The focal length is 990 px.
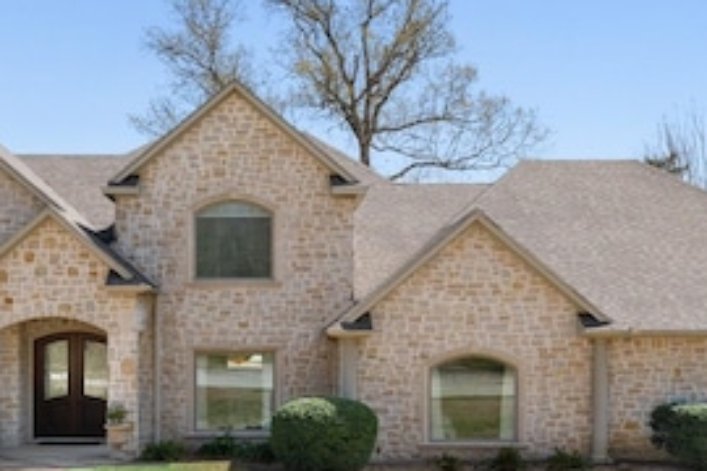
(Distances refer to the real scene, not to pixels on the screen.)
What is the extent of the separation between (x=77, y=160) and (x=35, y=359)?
253 inches

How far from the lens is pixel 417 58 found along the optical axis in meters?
40.1

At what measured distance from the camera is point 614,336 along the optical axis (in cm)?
2032

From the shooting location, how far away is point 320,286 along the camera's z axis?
21.0 metres

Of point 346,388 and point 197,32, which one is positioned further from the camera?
point 197,32

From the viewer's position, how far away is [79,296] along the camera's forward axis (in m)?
19.4

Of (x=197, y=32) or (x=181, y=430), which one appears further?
(x=197, y=32)

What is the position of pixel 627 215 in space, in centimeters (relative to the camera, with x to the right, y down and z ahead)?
(665, -43, 2522)

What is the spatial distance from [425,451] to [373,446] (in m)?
1.71

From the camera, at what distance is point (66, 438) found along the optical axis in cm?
2126

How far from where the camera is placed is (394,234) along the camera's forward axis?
2439cm

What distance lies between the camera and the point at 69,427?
70.0 ft

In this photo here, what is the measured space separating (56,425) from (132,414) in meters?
3.06

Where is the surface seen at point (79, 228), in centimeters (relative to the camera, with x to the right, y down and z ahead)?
(-547, -13, 1954)

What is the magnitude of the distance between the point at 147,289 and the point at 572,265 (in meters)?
9.45

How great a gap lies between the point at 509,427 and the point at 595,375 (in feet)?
6.66

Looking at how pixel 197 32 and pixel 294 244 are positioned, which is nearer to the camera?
pixel 294 244

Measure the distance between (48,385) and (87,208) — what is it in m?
4.41

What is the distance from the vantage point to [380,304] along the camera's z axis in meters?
20.0

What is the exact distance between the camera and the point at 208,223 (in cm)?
2108

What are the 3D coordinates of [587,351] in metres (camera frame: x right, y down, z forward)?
(4.70, 2.39, 20.47)
